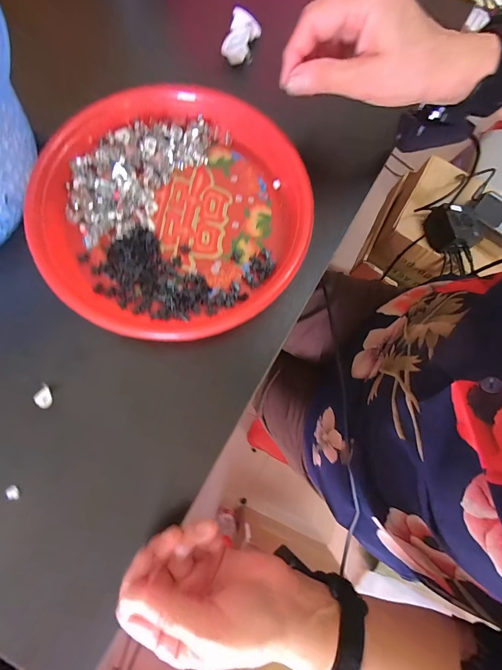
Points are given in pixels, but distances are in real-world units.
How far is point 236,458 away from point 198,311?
2.973 feet

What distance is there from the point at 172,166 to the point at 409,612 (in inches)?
18.25

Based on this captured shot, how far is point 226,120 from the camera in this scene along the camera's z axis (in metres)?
0.295

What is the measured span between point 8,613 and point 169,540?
14.1 cm

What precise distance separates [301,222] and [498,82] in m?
0.179

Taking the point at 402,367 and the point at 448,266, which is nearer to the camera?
the point at 402,367

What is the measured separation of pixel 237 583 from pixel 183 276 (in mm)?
241

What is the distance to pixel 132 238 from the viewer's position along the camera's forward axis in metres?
0.269

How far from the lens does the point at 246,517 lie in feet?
2.761

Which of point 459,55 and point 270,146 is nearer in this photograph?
point 459,55

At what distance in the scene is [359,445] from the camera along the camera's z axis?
30.7cm

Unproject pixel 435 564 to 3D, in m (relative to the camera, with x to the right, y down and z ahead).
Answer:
(0.164, 0.203, 0.262)

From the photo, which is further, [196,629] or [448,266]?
[448,266]

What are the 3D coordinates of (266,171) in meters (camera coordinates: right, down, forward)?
(0.016, -0.166, 0.300)

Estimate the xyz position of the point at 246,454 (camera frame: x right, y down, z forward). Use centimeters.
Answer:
(-1.6, 43.1, 106.6)

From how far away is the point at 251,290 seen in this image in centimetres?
26.8

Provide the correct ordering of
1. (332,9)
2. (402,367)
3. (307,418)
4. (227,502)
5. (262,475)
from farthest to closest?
(262,475) > (227,502) > (307,418) > (402,367) > (332,9)

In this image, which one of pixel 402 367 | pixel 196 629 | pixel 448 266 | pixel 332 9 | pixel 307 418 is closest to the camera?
pixel 196 629

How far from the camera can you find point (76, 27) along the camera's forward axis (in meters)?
0.413

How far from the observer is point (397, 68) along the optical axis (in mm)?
219

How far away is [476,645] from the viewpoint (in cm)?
24.3

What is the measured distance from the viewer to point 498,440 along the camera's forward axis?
0.191m

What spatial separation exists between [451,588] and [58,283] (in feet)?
1.379
